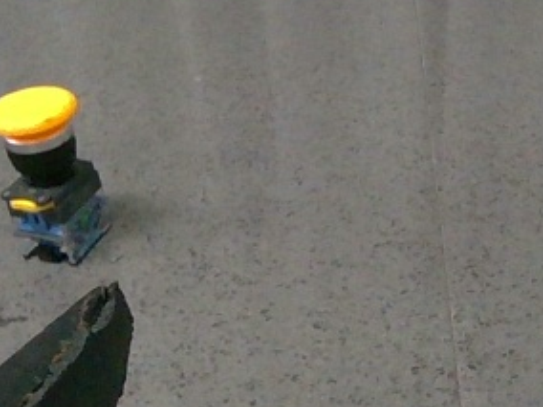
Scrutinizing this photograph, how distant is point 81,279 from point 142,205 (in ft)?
0.198

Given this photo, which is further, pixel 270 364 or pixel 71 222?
pixel 71 222

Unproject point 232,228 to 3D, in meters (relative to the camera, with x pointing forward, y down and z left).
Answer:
(0.388, 0.012, 0.019)

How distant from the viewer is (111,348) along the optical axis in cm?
9.9

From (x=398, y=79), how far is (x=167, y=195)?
19.0cm

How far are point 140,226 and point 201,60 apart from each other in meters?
0.202

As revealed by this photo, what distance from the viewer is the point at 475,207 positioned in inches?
15.27

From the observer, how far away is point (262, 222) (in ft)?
1.280

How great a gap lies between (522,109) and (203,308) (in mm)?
249

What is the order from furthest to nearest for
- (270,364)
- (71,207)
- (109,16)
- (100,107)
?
(109,16) > (100,107) > (71,207) > (270,364)

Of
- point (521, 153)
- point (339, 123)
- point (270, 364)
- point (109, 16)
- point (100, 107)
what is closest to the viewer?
point (270, 364)

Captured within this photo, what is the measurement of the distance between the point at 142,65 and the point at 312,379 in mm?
321

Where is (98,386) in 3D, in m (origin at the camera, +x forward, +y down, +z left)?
(0.095, 0.021, 0.020)

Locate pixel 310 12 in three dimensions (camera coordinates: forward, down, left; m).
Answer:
(0.624, -0.159, -0.033)

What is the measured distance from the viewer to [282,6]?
2.098ft

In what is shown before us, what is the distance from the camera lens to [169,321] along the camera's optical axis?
33.7cm

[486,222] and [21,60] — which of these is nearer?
[486,222]

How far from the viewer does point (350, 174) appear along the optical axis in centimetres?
42.1

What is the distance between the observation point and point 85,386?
0.091 metres

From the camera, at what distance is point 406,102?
48.4cm

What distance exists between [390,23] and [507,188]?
9.44 inches

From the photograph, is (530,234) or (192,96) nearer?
(530,234)

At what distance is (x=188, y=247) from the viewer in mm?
379
